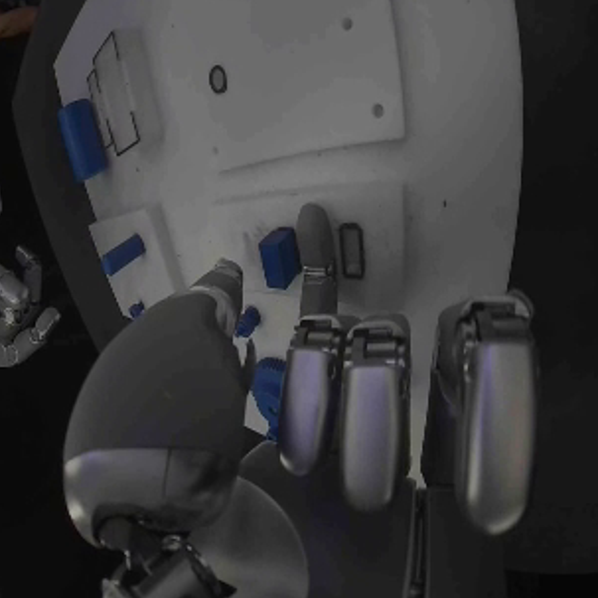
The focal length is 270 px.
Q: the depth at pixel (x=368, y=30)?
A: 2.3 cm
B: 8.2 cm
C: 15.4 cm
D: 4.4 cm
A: B
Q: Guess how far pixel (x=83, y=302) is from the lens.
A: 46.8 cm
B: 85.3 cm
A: A
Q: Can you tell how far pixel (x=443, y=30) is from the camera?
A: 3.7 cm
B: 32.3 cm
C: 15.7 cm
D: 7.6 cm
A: D
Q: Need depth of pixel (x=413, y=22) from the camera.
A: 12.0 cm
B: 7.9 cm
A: B
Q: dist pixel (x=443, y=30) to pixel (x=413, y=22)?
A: 1.2 cm
